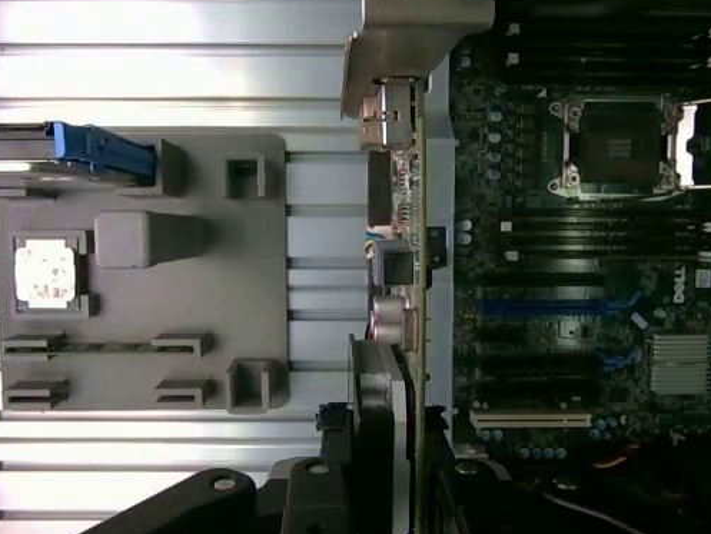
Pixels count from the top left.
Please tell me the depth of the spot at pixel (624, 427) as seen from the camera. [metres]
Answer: 0.424 metres
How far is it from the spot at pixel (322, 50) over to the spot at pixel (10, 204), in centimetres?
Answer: 26.0 centimetres
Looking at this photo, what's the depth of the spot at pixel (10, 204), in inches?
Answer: 16.4 inches
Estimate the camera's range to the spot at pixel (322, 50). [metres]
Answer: 0.417 metres
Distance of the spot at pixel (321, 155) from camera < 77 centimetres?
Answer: yes
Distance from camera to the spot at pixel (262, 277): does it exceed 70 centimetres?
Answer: no
